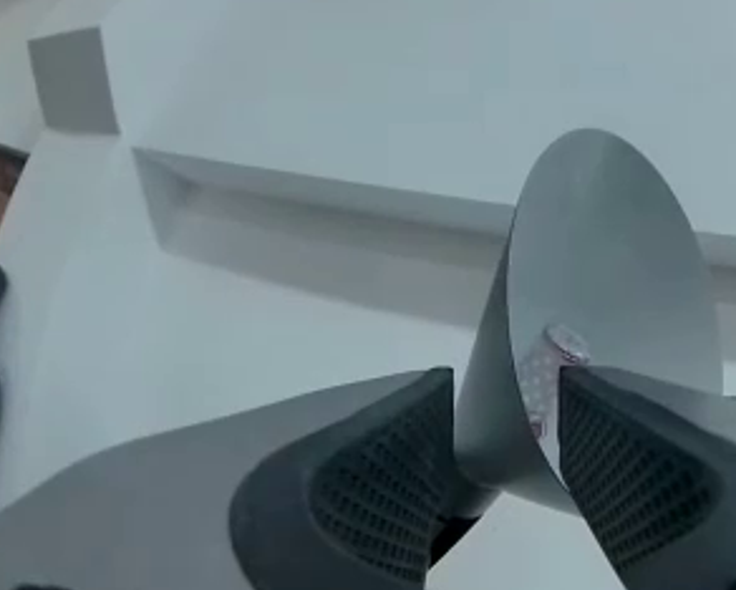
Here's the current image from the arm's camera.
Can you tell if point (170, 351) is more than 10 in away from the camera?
yes

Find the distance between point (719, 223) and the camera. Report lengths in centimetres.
32.9 cm from the camera.

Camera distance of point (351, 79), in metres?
Around 0.552 m.

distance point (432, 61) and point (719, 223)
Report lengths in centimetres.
Best guess: 48.2 cm.

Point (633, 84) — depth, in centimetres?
I'd estimate 38.8 cm.

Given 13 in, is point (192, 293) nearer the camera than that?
no

